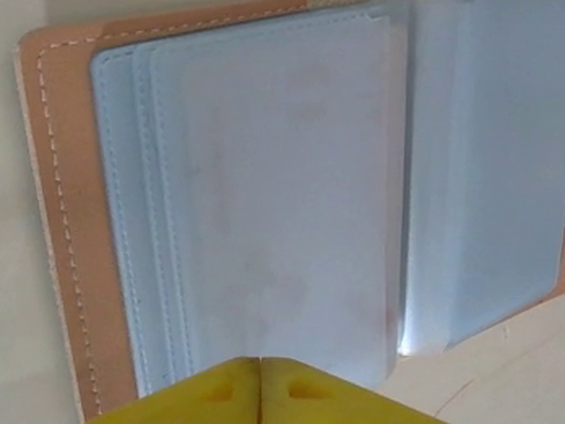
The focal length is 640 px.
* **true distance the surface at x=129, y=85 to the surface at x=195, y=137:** 0.016 meters.
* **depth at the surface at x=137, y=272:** 0.124 meters.
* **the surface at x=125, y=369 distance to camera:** 0.133 meters.
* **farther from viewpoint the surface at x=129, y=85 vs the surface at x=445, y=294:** The surface at x=445, y=294.
